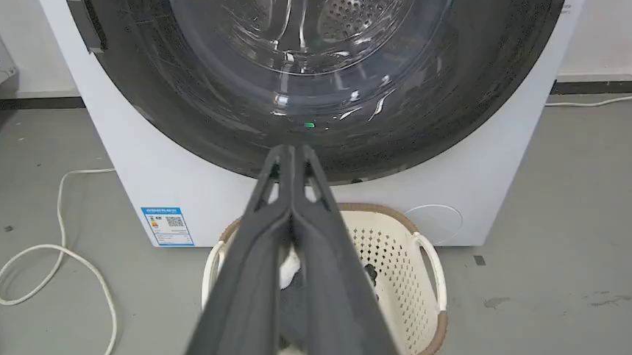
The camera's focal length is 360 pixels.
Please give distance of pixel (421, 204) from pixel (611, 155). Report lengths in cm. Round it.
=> Just about 62 centimetres.
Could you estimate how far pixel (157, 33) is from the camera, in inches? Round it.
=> It's roughly 15 inches from the lens.
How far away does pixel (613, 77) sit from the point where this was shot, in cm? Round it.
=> Depth: 101 centimetres.
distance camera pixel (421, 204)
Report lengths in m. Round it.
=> The camera is 0.59 metres from pixel (421, 204).
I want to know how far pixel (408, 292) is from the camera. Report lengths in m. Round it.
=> About 0.56 metres from the camera.
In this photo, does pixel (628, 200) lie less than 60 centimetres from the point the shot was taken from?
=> No
